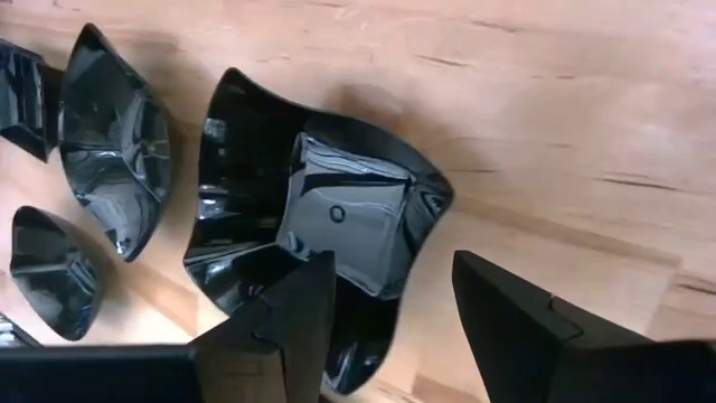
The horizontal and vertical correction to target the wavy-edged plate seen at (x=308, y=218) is 3cm left and 1cm up.
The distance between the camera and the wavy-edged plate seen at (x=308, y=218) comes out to 12cm.
